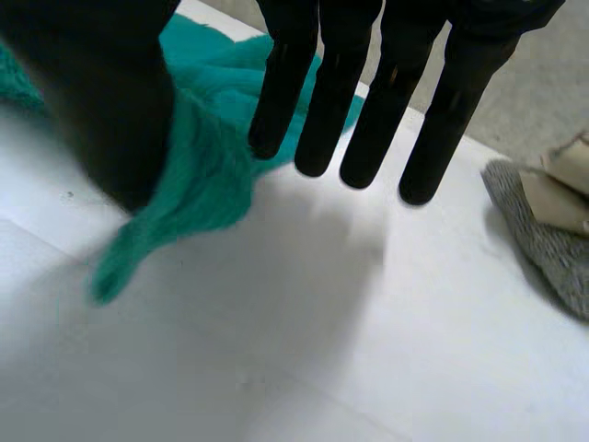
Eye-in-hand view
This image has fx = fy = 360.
<question>Between pixel 540,54 and pixel 403,341, what's closest to the camera? Answer in a sentence.</question>
<answer>Pixel 403,341 is closer.</answer>
<question>6.6 centimeters — is pixel 123,283 closer than that to the camera?</question>
<answer>No</answer>
<question>Depth reading at pixel 199,278? A rough figure will do. Tell me briefly.</question>
<answer>Somewhere near 13 centimeters.</answer>
<question>Need the farther of pixel 299,317 and pixel 500,358 from the camera. Tell me briefly.</question>
<answer>Pixel 500,358, by depth.</answer>
